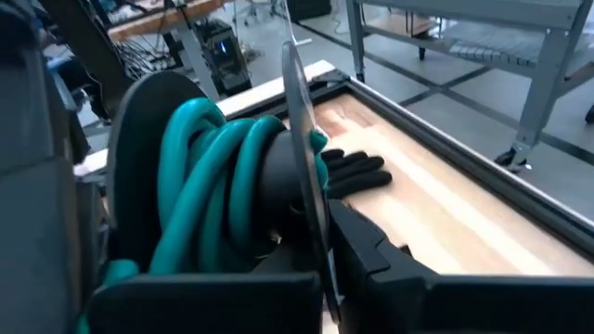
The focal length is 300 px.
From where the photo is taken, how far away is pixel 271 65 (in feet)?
10.35

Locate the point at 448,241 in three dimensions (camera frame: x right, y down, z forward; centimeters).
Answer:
(16.4, 8.2, 32.0)

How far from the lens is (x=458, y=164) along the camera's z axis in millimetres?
393

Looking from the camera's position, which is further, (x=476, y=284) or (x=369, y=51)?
(x=369, y=51)

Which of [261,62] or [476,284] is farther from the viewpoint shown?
[261,62]

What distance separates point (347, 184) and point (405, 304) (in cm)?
35.6

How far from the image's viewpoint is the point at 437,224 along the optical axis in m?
0.34

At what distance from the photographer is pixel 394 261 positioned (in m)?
0.06

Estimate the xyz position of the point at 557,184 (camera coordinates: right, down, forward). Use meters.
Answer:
(1.060, 0.078, 1.203)

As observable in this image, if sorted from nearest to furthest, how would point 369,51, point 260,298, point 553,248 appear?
1. point 260,298
2. point 553,248
3. point 369,51

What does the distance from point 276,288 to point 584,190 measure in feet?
5.21

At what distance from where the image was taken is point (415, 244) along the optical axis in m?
0.33

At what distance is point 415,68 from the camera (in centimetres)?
233.2

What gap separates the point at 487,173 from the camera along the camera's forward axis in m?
0.36

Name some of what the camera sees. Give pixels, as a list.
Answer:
- teal cord (200,176)

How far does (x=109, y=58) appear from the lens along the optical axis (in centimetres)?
48.3

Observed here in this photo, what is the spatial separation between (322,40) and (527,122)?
2713 mm

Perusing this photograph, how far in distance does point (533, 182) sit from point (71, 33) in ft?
5.14
